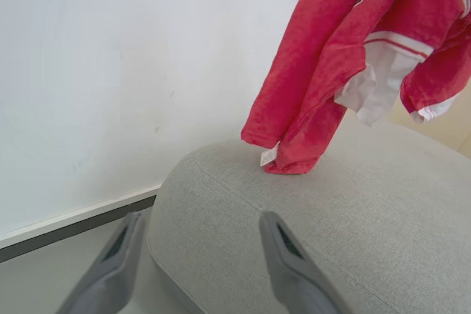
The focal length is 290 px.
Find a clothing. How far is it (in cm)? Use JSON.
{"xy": [336, 63], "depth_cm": 31.8}
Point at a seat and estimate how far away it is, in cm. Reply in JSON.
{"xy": [376, 239], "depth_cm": 38.4}
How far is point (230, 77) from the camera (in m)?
0.805
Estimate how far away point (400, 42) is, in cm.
31.7
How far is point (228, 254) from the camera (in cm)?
42.8
